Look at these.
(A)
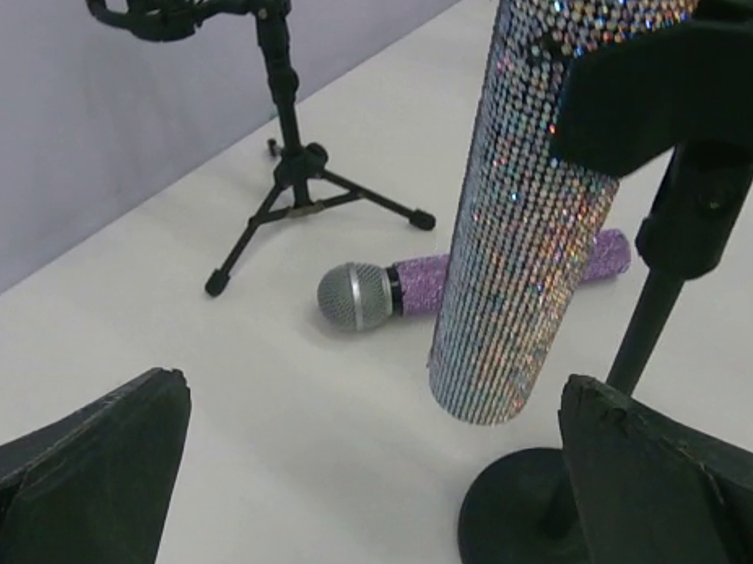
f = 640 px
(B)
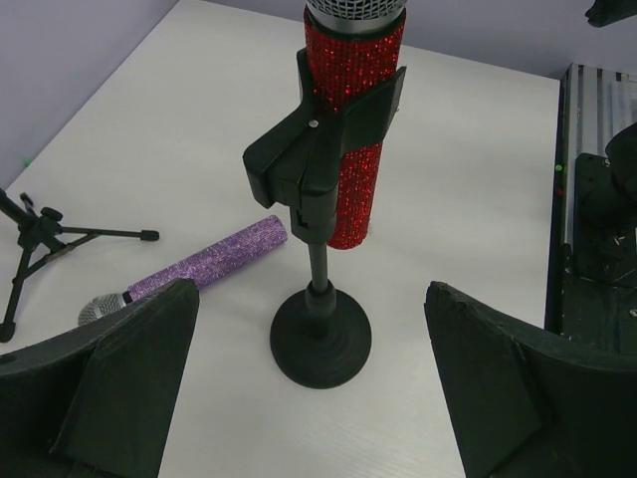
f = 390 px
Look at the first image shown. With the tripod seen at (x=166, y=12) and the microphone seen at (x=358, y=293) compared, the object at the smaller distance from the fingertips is the microphone.
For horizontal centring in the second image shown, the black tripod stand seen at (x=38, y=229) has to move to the right.
